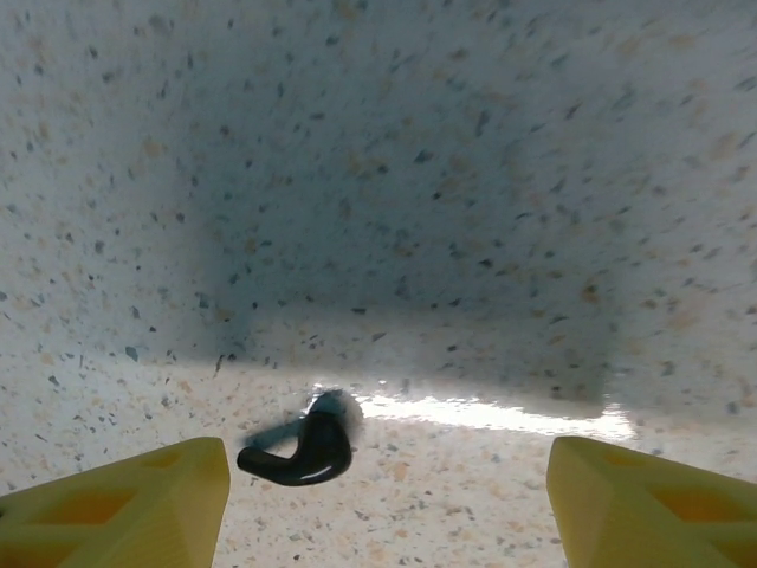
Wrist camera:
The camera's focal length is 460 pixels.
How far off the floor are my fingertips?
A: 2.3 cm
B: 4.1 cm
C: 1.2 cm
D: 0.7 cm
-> A
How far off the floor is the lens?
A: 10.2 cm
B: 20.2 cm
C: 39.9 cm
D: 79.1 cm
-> A
